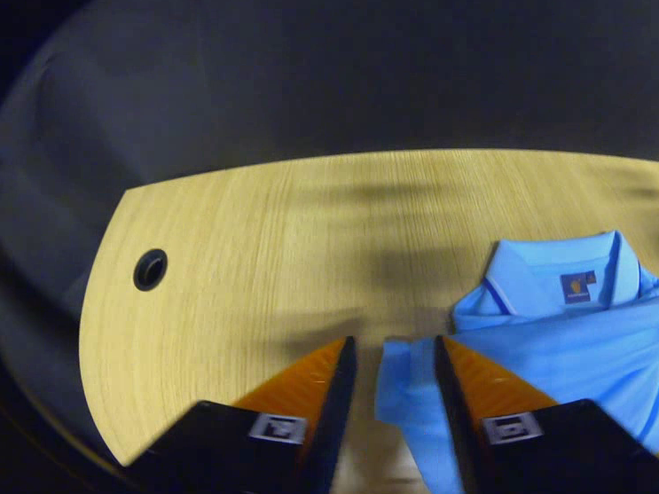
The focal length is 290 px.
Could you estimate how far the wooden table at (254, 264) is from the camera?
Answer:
272mm
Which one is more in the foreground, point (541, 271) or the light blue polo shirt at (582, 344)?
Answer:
The light blue polo shirt at (582, 344)
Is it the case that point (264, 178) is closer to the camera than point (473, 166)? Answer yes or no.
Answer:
No
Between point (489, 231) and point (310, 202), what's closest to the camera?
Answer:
Point (489, 231)
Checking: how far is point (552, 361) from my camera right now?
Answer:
145mm
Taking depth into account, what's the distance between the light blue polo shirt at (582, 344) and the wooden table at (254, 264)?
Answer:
302mm
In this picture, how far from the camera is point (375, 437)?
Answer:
165mm
